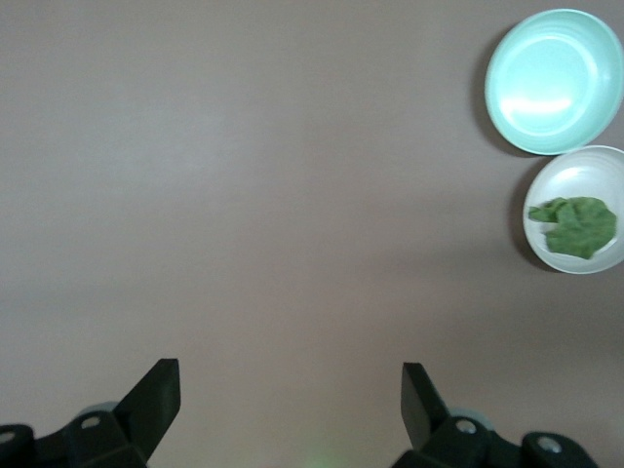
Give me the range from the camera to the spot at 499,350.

About 25.2 inches

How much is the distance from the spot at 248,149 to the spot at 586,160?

About 20.5 inches

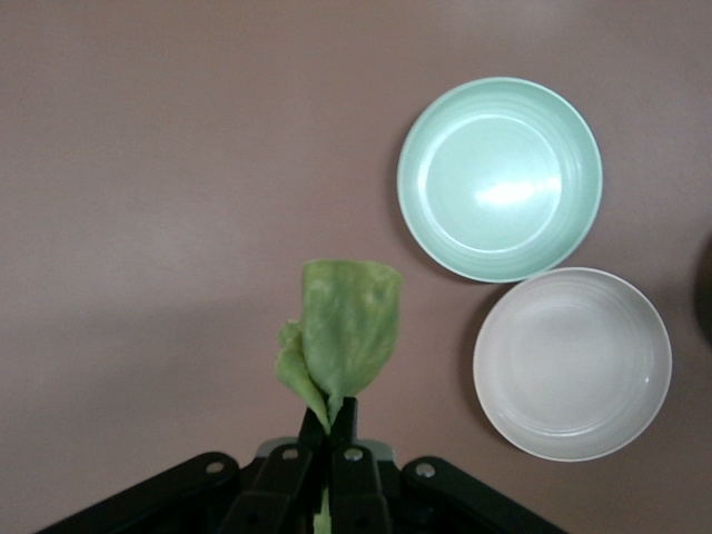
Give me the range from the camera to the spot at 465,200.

About 17.3 inches

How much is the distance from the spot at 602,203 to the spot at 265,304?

About 14.4 inches

